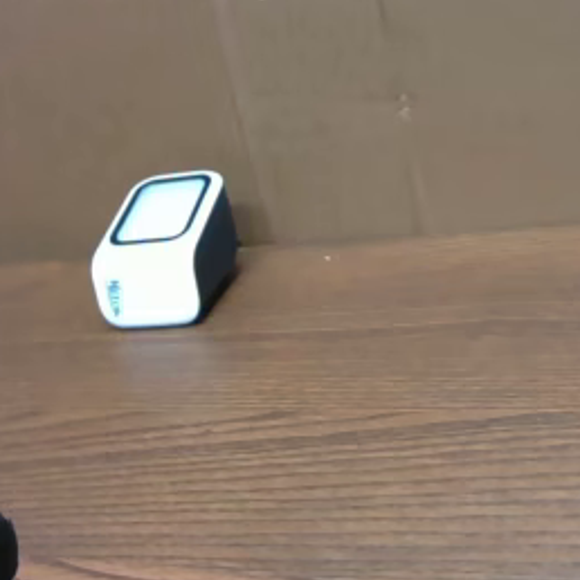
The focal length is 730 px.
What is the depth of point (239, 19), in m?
0.607
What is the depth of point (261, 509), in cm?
37.1
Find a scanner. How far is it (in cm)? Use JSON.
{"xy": [162, 248], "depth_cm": 55.8}
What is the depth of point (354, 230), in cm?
67.3
